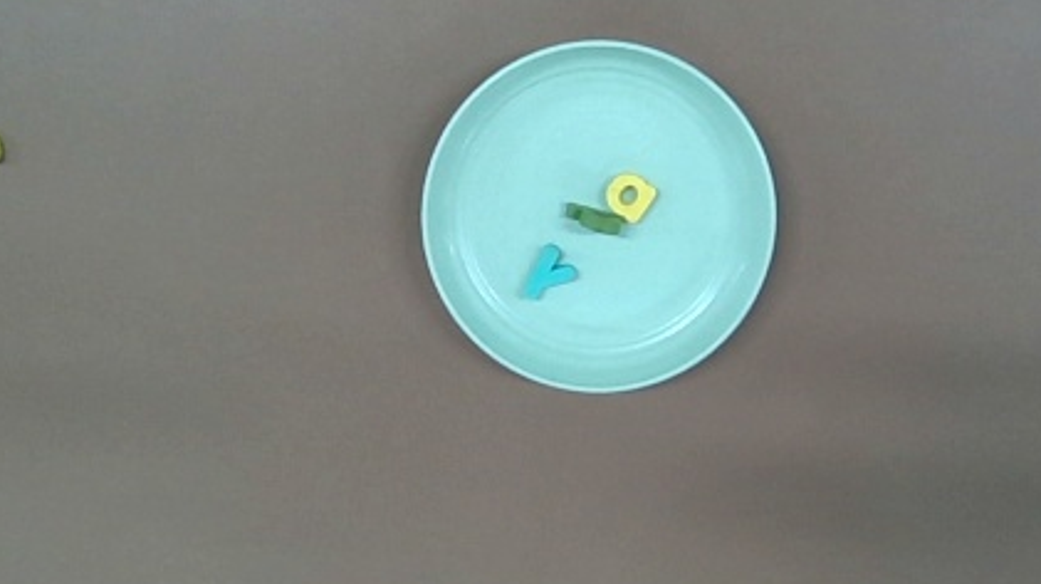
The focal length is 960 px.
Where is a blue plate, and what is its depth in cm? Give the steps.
Position in the image: (574, 115)
Edges: (424, 217), (775, 217)
Apparent size = 775 − 424 = 351 px
Physical size ≈ 19.7 cm
Depth = focal length × physical size ÷ apparent size = 960 × 19.7 ÷ 351 = 53.9 cm
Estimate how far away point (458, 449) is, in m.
0.597
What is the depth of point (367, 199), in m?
0.563
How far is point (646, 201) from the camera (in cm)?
55.0
